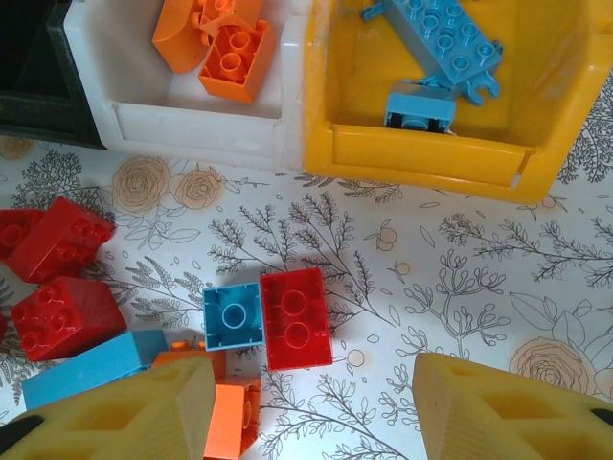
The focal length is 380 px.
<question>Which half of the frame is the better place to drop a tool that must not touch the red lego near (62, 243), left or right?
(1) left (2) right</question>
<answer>(2)</answer>
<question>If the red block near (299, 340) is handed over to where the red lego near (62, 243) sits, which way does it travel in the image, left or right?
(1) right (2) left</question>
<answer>(2)</answer>
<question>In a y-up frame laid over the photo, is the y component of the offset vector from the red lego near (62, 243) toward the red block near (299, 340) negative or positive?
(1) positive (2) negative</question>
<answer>(2)</answer>
